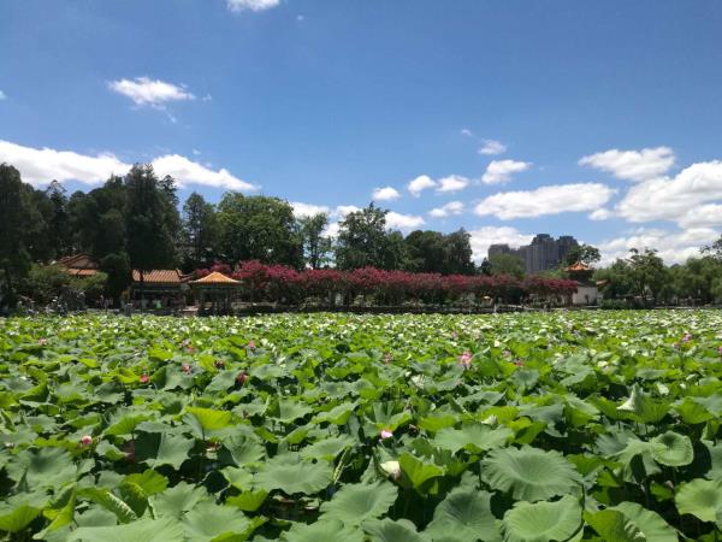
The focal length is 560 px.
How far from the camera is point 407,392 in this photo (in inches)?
122

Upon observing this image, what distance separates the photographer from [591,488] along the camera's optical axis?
1.78 meters

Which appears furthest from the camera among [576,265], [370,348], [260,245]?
[576,265]

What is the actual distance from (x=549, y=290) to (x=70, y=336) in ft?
161

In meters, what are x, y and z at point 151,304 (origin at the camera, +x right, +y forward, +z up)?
(-18.70, 49.47, -2.95)

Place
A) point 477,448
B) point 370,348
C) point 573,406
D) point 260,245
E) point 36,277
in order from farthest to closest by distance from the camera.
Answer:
point 260,245
point 36,277
point 370,348
point 573,406
point 477,448

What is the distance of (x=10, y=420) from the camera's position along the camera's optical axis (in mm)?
2477

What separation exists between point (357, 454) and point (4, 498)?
116 centimetres

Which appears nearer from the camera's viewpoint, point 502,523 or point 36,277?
point 502,523

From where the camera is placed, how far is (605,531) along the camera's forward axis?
1.28 meters

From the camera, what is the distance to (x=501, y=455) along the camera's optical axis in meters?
1.70

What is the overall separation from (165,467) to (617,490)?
1.55m

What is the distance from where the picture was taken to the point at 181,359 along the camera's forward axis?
4324 mm

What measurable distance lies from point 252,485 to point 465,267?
67.8 metres

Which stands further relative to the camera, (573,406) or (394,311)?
(394,311)

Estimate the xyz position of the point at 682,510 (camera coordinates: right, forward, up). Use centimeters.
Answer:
(86, 149, -64)

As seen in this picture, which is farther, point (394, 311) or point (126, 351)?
point (394, 311)

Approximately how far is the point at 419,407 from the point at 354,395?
1.65 feet

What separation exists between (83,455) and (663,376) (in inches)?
122

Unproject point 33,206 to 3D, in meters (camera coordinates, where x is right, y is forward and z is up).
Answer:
(-20.03, 33.94, 3.93)

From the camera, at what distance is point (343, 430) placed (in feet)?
7.61

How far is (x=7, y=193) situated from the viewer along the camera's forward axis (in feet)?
102

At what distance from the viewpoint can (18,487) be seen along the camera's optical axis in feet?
5.65
